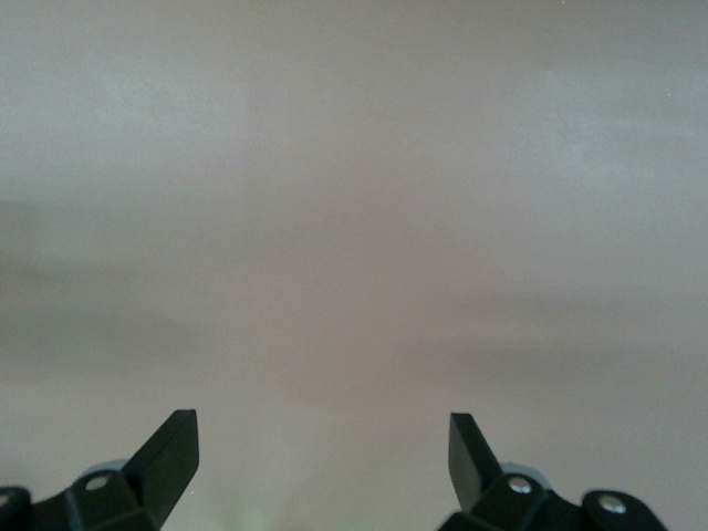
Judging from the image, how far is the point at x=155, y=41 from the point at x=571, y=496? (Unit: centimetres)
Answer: 83.0cm
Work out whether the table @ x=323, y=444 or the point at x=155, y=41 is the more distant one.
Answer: the table @ x=323, y=444
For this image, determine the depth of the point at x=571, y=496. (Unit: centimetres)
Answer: 61.8cm
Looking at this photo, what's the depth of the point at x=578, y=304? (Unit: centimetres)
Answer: 56.8cm
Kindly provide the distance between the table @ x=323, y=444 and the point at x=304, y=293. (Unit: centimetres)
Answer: 22.2cm
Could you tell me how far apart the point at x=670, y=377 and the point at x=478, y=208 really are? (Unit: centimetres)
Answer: 36.2cm
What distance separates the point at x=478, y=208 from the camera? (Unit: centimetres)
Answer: 54.6cm
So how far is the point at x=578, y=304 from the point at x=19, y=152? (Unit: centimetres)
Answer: 74.9cm
